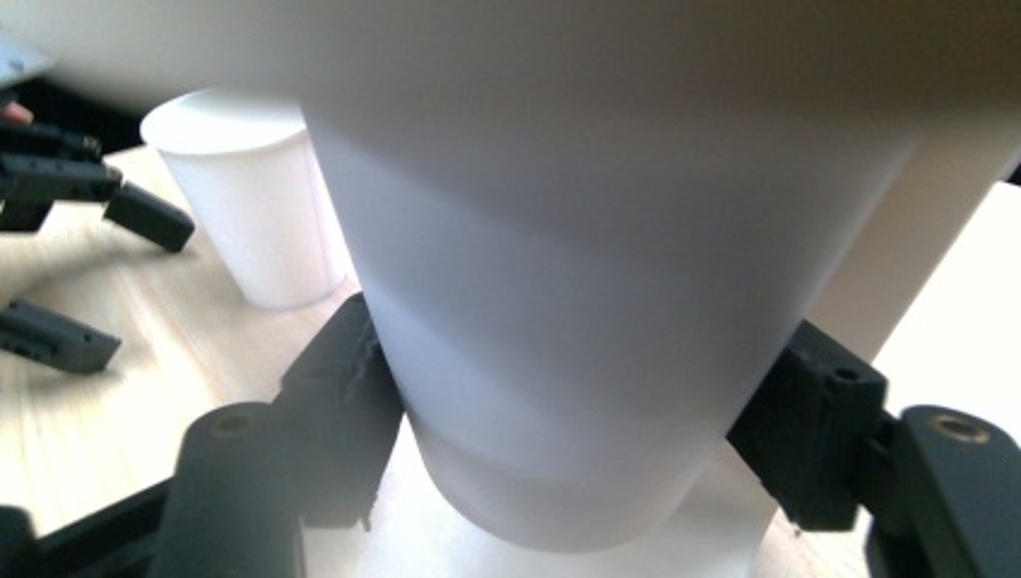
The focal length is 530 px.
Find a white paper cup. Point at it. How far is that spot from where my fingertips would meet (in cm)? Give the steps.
Where the fingertips would meet: pixel (551, 319), depth: about 11.2 cm
White paper cup: pixel (292, 239), depth: about 24.2 cm
Ahead = object depth - fingertip depth = 24.2 - 11.2 = 13.0 cm
Right of the fingertips: about -10.9 cm
Down from the fingertips: about -2.9 cm
Straight-line distance = sqrt(ahead^2 + right^2 + down^2) = sqrt(13.0^2 + (-10.9)^2 + (-2.9)^2) = 17.2 cm
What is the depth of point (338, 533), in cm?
17.9
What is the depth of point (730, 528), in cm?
16.3
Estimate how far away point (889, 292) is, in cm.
10.7
